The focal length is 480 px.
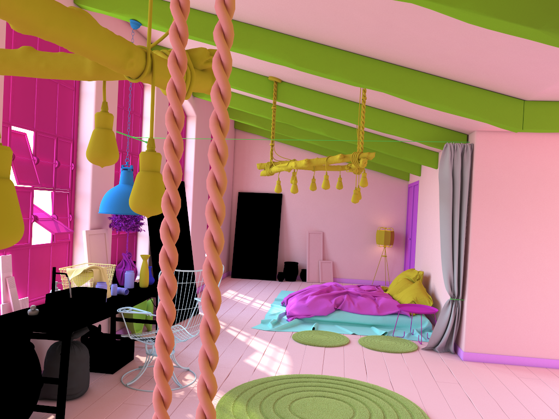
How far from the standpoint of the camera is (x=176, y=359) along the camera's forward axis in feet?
18.6

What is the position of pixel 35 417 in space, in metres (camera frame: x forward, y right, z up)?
(4.02, -2.03, -1.68)

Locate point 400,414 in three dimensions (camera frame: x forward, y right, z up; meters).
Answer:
(4.30, 1.07, -1.77)

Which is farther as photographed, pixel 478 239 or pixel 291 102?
pixel 291 102

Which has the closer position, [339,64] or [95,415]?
[95,415]

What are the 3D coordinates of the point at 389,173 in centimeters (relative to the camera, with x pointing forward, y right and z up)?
(1204, 274, 103)

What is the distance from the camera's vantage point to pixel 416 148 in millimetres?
8496

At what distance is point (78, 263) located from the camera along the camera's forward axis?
220 inches

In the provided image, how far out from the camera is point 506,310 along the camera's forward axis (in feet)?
20.0

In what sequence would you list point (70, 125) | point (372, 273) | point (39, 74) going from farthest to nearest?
point (372, 273) → point (70, 125) → point (39, 74)

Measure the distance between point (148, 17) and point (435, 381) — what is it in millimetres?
5166

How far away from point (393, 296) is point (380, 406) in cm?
416

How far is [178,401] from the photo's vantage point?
14.7ft

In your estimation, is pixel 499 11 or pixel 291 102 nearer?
pixel 499 11

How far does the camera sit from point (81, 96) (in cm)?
556

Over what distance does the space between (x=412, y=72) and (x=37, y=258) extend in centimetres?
417

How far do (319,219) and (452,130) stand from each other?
6181mm

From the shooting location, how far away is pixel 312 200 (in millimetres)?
12419

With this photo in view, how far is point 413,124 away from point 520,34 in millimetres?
3945

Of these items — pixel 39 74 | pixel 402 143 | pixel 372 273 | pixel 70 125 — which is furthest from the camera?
pixel 372 273

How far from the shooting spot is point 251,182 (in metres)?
12.6

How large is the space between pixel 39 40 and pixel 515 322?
6317mm

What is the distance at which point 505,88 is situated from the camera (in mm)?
4318
